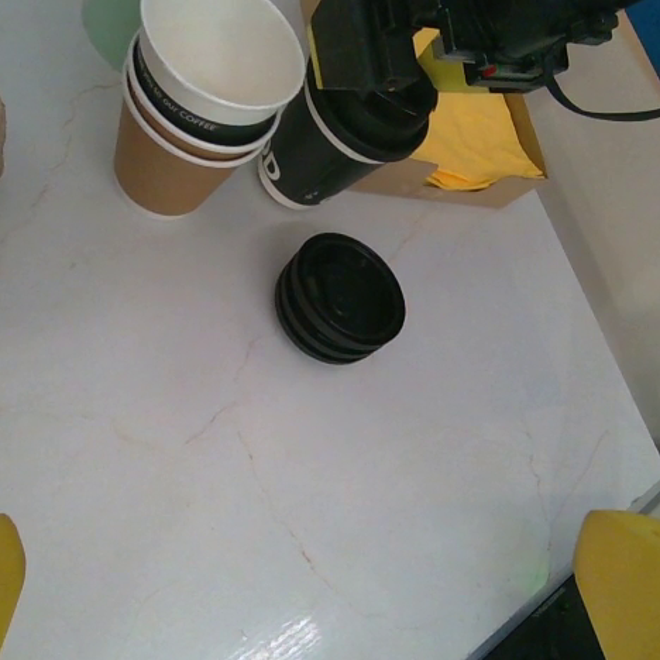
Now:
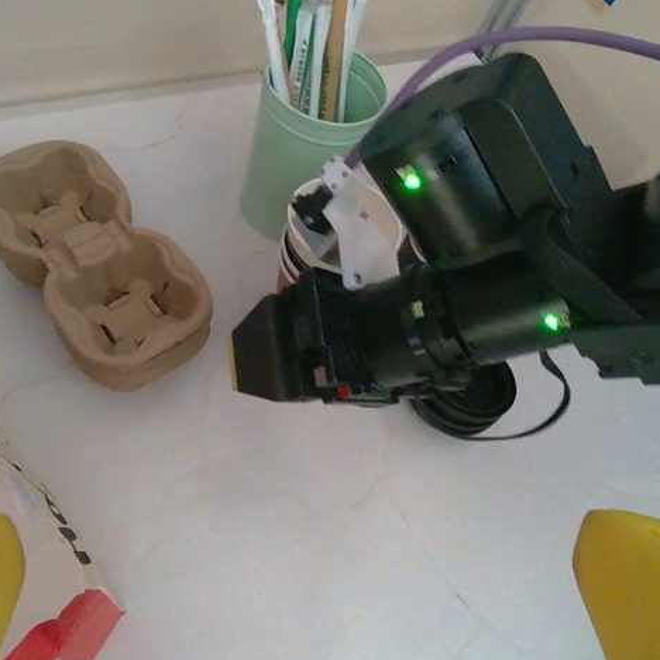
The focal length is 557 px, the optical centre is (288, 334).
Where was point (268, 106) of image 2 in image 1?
out of view
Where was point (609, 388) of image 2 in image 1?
[491, 328]
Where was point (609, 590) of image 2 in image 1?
on the gripper
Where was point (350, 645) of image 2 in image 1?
[161, 617]
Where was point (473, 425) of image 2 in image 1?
[348, 351]
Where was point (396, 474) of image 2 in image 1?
[248, 403]
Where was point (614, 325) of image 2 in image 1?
moved
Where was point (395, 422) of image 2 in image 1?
[255, 338]
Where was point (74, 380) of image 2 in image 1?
out of view
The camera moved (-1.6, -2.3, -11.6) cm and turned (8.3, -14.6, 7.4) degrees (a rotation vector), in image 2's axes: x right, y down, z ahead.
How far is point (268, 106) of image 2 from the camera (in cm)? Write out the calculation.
Same point in image 1: out of view, so can't triangulate
Depth by eye ≈ 44.7 cm
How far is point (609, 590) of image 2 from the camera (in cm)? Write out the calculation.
Same point in image 1: it moves with the camera, so can't triangulate
Depth by eye ≈ 8.5 cm
